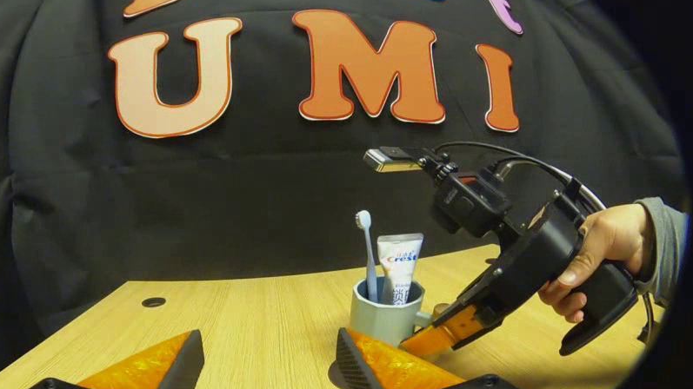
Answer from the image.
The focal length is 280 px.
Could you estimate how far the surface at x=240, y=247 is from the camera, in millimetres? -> 605 mm
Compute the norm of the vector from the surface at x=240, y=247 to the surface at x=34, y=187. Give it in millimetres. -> 562 mm
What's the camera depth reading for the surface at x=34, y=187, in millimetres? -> 315 mm
